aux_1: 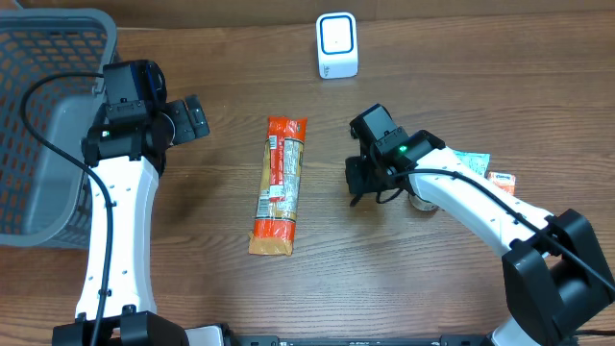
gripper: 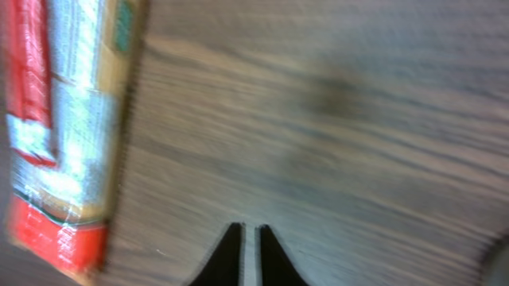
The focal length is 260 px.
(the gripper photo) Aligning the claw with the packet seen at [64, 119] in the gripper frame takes twelve centimetres left and two centimetres up.
